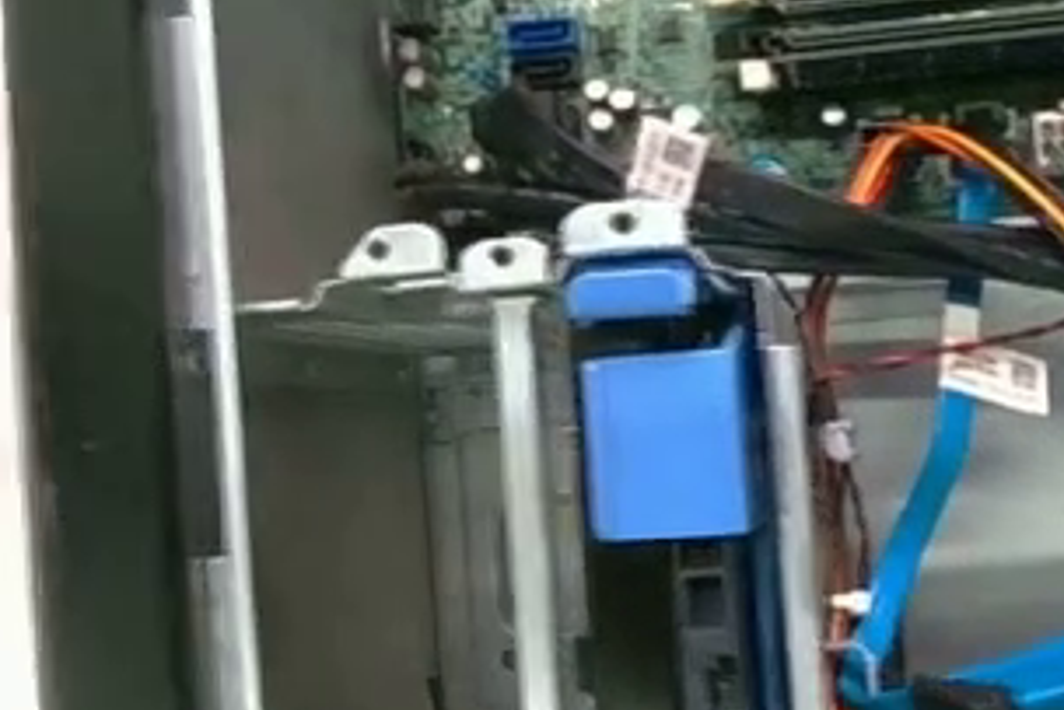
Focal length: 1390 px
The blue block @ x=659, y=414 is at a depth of 19.8 cm.
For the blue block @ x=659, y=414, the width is 2.3 cm.
